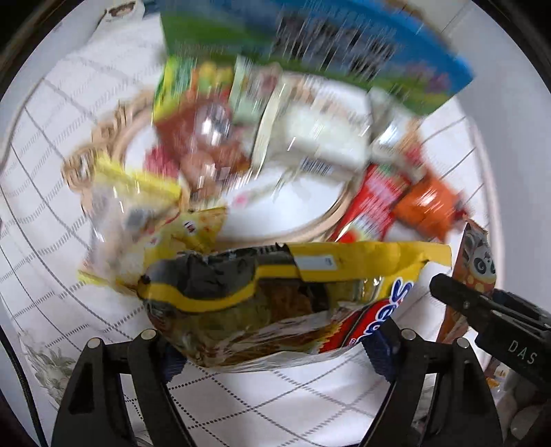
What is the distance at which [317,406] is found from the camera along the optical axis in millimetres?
146

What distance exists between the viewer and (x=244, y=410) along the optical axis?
0.466 feet

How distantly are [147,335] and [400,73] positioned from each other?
270 mm

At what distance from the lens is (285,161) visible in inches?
5.45

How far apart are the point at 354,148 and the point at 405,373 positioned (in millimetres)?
145

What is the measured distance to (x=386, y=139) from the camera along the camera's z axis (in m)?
0.15

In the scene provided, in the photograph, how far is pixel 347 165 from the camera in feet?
0.47

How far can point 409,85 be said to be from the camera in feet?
0.47

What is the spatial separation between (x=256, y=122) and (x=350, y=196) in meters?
0.09

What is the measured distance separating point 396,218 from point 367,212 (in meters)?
0.03

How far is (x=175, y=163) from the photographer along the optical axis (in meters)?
0.13

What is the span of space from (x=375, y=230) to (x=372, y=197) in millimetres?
26

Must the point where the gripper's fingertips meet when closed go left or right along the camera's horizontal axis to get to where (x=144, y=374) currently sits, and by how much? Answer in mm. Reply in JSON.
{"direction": "left", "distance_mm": 47}

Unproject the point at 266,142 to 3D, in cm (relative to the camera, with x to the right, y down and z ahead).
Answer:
(-0.8, -6.2, 13.7)

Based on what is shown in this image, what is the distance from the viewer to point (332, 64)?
0.453 ft

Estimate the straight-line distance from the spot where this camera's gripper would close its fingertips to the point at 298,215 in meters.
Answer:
0.05

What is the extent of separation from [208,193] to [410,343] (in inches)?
5.50

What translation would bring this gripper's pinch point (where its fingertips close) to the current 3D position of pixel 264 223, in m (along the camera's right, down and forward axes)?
(-0.008, -0.041, 0.006)

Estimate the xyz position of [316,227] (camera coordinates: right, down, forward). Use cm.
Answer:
(2.7, -0.3, 14.2)

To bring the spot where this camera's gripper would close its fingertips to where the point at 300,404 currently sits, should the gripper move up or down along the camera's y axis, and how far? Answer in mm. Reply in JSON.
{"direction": "down", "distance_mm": 124}

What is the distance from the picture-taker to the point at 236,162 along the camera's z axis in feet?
0.44

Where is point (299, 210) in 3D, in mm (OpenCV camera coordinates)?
(15, -15, 140)
